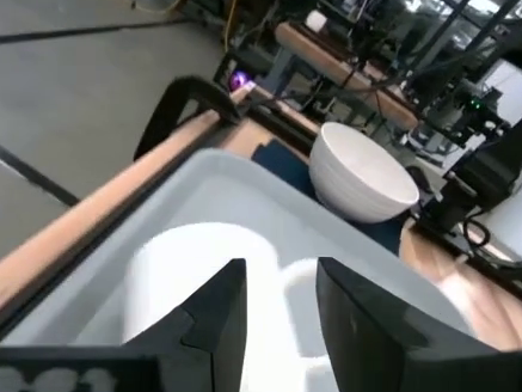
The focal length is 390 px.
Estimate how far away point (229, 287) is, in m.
0.08
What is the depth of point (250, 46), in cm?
372.8
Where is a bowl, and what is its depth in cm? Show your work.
Position in the image: (366, 190)
Edge pixels: (313, 148), (402, 211)
Size in the image = sqrt((402 - 313)^2 + (211 - 148)^2) = 109 px
True size: about 12.9 cm
Distance = focal length * true size / size in the image = 390 * 12.9 / 109 = 46.2 cm
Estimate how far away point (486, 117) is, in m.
1.76
